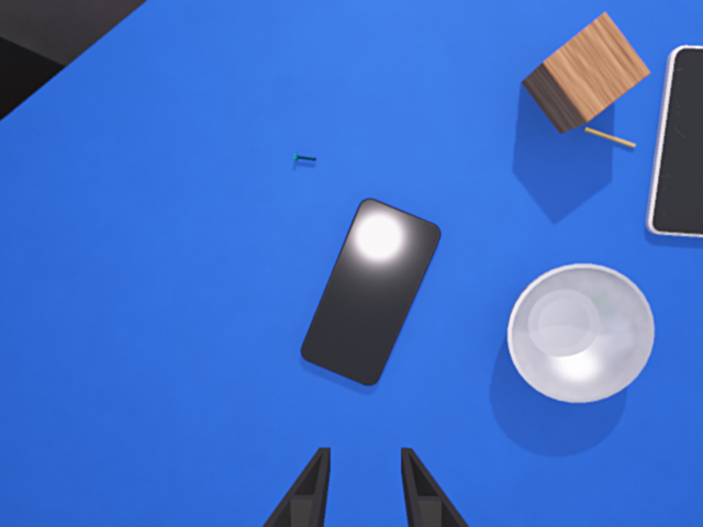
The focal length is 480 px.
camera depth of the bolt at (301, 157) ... 41.7 centimeters
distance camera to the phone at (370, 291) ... 42.3 centimeters
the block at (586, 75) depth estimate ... 34.7 centimeters
